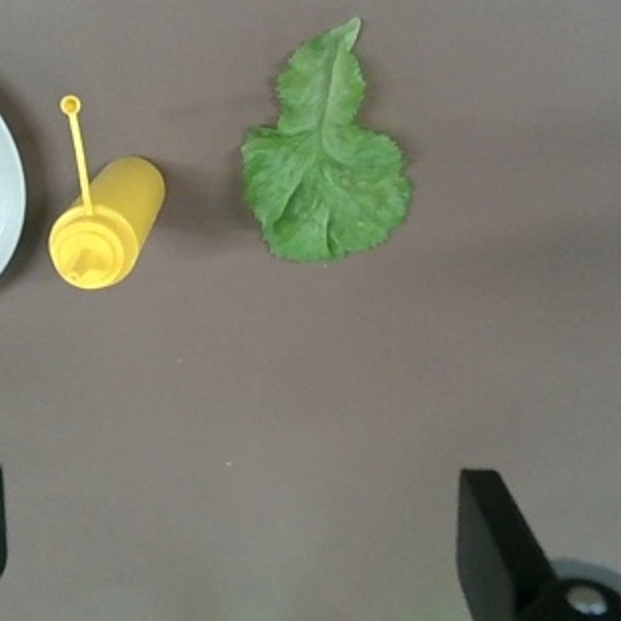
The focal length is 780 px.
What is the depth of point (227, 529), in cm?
62.7
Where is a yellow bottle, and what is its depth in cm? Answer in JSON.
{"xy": [99, 233], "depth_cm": 40.4}
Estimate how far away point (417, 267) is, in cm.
57.2
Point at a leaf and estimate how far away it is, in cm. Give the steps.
Position in the image: (327, 183)
Opposite edges: (288, 65), (349, 253)
Apparent size = sqrt((349 - 288)^2 + (253 - 65)^2) = 198 px
True size: about 14.0 cm
Depth = focal length * true size / apparent size = 780 * 14.0 / 198 = 55.2 cm
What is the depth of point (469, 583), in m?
0.139
